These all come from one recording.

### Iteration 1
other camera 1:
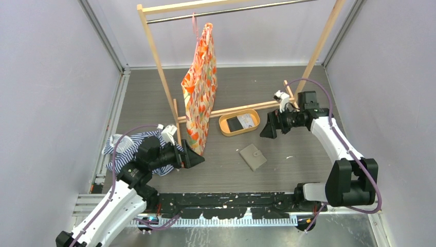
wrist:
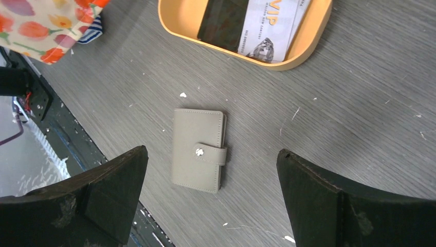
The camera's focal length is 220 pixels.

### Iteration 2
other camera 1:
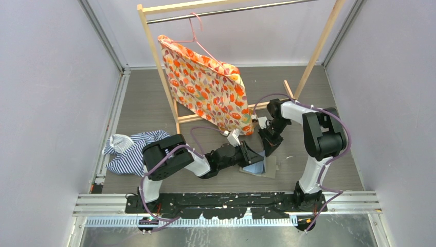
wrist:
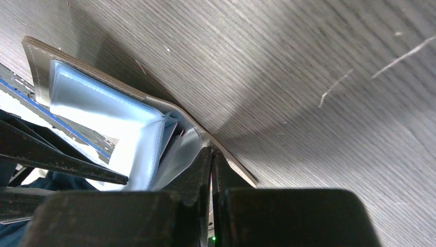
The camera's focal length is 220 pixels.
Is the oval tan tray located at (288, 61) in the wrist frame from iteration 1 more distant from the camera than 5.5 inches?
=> Yes

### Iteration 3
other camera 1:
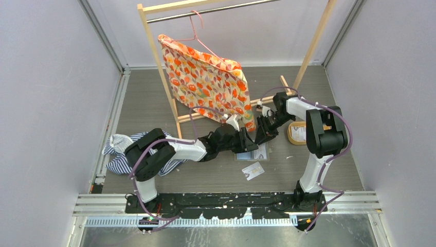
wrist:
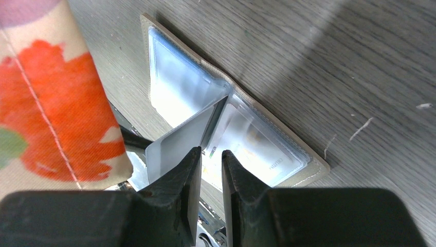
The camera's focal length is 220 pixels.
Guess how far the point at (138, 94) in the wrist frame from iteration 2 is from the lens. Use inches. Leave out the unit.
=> 5
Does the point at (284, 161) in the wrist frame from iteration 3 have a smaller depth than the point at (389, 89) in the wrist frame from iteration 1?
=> Yes
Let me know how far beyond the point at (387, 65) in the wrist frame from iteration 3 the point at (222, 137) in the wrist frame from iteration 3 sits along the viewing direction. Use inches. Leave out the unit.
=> 4
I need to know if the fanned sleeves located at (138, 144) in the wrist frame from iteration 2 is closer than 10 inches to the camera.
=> Yes
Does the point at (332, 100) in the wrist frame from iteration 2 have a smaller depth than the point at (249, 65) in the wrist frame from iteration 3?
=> Yes
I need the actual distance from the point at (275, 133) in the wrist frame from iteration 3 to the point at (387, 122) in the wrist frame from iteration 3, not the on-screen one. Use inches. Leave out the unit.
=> 2
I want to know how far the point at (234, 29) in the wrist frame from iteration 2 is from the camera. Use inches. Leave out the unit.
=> 3
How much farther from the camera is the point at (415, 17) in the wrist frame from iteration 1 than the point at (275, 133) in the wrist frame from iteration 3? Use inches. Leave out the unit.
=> 2
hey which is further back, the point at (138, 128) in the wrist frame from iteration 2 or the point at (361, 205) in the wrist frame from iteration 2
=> point at (138, 128) in the wrist frame from iteration 2
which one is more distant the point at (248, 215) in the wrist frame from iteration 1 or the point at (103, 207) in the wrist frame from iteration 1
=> point at (248, 215) in the wrist frame from iteration 1
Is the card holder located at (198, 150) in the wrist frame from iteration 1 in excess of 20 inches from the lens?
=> No
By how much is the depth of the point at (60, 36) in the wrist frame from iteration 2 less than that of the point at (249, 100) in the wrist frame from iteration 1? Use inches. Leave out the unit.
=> 5
